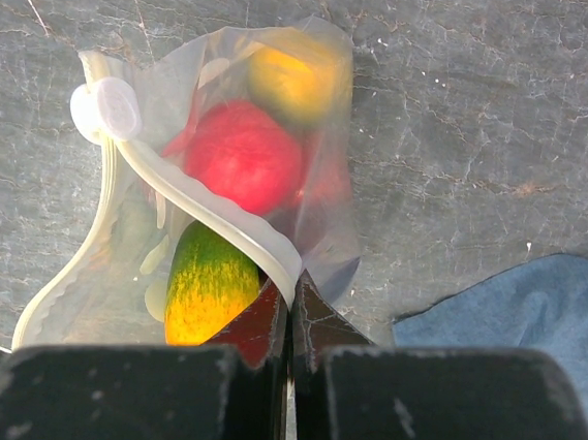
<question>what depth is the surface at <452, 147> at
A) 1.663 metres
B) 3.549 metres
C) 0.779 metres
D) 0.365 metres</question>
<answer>D</answer>
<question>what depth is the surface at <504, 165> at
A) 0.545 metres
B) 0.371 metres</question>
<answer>B</answer>
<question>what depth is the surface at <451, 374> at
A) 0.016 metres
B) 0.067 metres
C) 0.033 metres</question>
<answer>C</answer>
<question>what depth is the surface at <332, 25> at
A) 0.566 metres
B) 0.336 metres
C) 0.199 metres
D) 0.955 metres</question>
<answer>B</answer>
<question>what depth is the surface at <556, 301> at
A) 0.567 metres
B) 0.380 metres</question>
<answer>B</answer>
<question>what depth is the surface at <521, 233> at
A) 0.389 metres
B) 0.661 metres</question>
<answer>A</answer>
